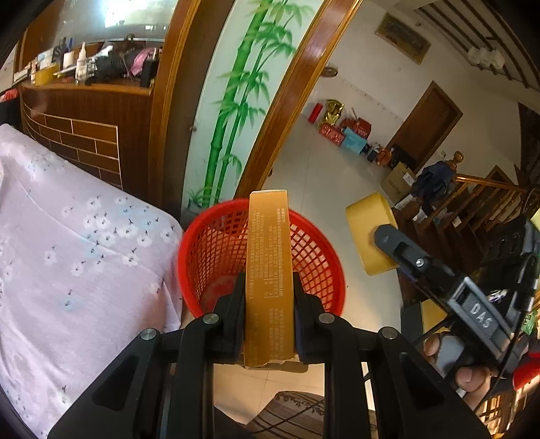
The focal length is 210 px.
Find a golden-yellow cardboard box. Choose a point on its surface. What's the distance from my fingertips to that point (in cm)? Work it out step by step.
Where the fingertips would meet: at (268, 278), depth ~ 13.1 cm
Golden-yellow cardboard box: at (269, 340), depth ~ 8.1 cm
Forward = object depth - fingertip depth = 8.1 - 13.1 = -5.0 cm
Right of the fingertips ~ 0.0 cm
Down from the fingertips ~ 1.6 cm
Distance = sqrt(forward**2 + right**2 + down**2) = sqrt((-5.0)**2 + 0.0**2 + 1.6**2) = 5.2 cm
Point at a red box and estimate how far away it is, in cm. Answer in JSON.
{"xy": [327, 130], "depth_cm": 310.3}
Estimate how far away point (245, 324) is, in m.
0.086
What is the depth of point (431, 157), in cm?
323.9
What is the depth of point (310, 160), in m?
2.351
